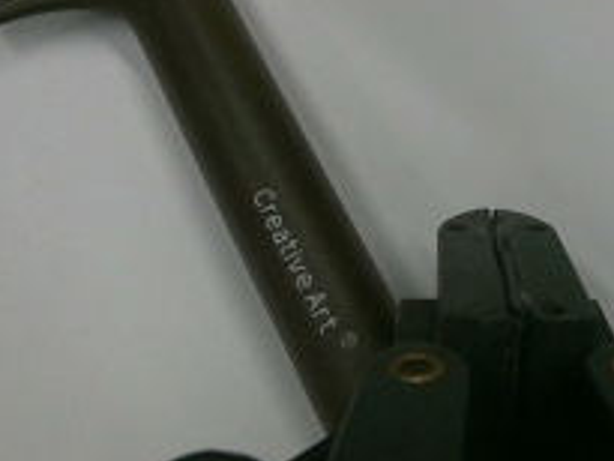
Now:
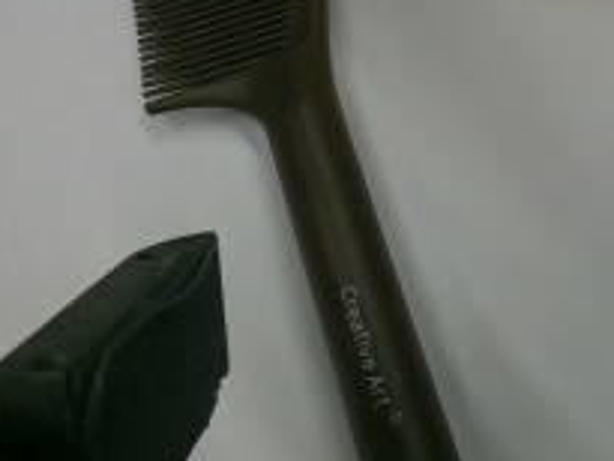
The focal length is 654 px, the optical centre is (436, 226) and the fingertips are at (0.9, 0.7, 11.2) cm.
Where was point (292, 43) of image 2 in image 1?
out of view
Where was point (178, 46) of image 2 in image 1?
out of view
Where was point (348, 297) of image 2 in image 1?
[265, 203]
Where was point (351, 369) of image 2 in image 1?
[283, 290]
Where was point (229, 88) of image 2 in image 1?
out of view
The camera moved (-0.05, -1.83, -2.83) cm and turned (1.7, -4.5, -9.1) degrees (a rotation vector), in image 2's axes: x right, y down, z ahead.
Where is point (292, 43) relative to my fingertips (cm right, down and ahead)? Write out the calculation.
Match in image 1: out of view, so can't triangulate
Depth ≈ 15.9 cm
Right of the camera = (x - centre x) * depth / focal length = (292 - 436) * 15.9 / 654 = -3.5 cm
Down from the camera = (y - centre y) * depth / focal length = (43 - 226) * 15.9 / 654 = -4.4 cm
Offset = (right, down, depth) - fingertips = (-3.5, -4.4, 15.9) - (0.9, 0.7, 11.2) = (-4.4, -5.1, 4.7) cm
Would the fingertips close on that exact spot? no
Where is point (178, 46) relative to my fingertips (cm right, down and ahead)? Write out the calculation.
Match in image 1: out of view, so can't triangulate
Depth ≈ 16.1 cm
Right of the camera = (x - centre x) * depth / focal length = (178 - 436) * 16.1 / 654 = -6.4 cm
Down from the camera = (y - centre y) * depth / focal length = (46 - 226) * 16.1 / 654 = -4.4 cm
Offset = (right, down, depth) - fingertips = (-6.4, -4.4, 16.1) - (0.9, 0.7, 11.2) = (-7.3, -5.1, 4.9) cm
Would the fingertips close on that exact spot? no
